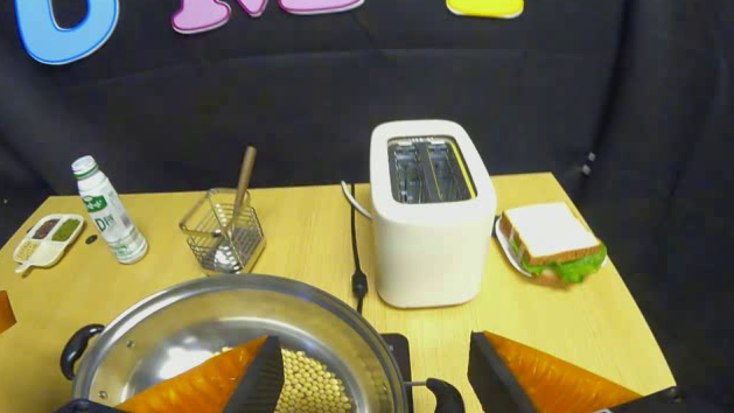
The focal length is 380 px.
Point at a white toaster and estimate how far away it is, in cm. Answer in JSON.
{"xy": [433, 197], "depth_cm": 37.3}
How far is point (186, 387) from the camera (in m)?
0.09
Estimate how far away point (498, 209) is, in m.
0.58
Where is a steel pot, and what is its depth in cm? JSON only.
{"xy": [205, 314], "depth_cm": 31.1}
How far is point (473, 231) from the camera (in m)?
0.35
